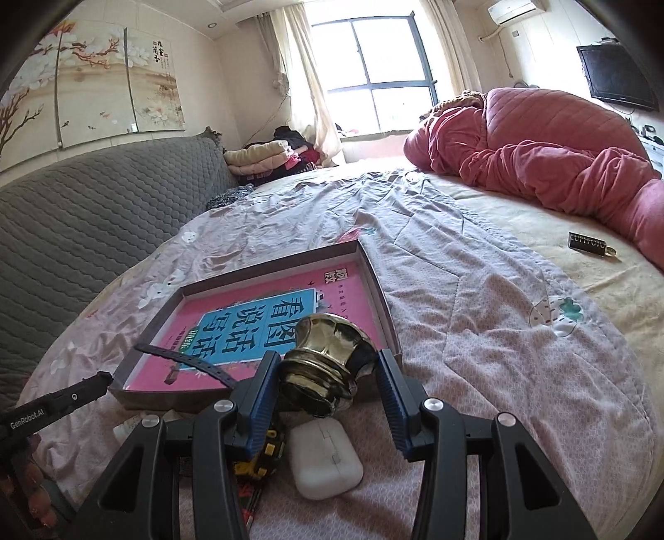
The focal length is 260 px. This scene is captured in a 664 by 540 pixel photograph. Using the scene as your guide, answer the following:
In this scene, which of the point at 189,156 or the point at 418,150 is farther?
the point at 189,156

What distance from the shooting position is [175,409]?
18.5 centimetres

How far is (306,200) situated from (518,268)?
663 millimetres

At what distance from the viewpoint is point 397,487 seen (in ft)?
0.365

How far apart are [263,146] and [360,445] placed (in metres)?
2.063

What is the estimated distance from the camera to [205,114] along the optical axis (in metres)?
1.757

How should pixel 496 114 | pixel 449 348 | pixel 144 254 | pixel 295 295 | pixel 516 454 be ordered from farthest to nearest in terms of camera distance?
1. pixel 144 254
2. pixel 496 114
3. pixel 295 295
4. pixel 449 348
5. pixel 516 454

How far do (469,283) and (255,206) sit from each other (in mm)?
791

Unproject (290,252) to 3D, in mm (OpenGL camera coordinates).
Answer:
(-71, 70, -458)

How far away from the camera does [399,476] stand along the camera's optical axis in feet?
0.390

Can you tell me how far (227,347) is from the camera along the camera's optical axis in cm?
25.8

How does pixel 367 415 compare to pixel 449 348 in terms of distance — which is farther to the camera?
pixel 449 348

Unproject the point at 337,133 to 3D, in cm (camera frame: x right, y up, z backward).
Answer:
(8.1, 164.0, -230.9)

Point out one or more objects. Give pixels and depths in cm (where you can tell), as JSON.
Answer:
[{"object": "red lighter", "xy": [248, 494], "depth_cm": 12.2}, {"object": "grey padded headboard", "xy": [83, 216]}, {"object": "small dark tag", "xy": [589, 245]}, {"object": "heaped pink quilt", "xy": [539, 158]}, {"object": "brass door knob", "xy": [327, 357], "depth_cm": 10.5}, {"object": "white earbud case", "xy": [324, 461], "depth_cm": 13.2}]

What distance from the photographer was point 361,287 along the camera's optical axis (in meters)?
0.294

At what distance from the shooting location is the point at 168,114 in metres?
1.256

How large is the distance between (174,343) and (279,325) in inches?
6.04

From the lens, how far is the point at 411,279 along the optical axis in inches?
11.39
